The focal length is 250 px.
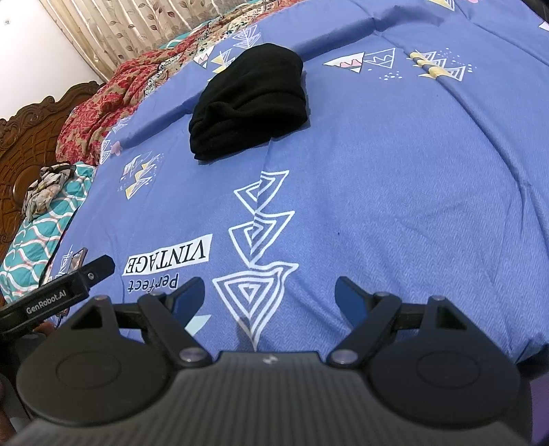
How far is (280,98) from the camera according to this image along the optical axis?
0.300 metres

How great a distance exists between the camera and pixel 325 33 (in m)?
0.435

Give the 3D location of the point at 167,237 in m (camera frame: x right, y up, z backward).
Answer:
(-0.132, -0.023, -0.322)

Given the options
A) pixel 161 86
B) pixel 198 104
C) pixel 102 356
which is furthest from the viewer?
pixel 161 86

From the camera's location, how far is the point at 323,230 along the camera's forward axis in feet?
0.683

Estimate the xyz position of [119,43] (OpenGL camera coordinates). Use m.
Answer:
(-0.905, 1.087, -1.083)

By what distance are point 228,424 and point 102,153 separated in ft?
3.346

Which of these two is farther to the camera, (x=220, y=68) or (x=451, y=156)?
(x=220, y=68)

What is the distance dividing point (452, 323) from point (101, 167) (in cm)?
99.8

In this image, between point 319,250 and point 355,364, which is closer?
point 355,364

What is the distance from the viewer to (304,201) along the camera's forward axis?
241 millimetres

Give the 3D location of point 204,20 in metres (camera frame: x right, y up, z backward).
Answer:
(-0.331, 1.062, -1.015)

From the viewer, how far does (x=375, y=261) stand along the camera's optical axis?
0.545ft

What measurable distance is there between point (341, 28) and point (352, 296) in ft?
1.852

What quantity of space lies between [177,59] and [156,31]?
66.0cm

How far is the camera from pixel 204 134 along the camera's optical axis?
35.0 centimetres

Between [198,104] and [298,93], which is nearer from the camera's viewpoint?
[298,93]

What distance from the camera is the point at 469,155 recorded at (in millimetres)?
169

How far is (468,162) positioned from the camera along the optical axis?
0.166 m

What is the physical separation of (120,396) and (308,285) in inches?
6.26

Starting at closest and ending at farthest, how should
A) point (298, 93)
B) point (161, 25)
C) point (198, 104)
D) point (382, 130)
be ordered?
point (382, 130) < point (298, 93) < point (198, 104) < point (161, 25)

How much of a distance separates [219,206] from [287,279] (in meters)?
0.144

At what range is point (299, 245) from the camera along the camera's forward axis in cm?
21.2
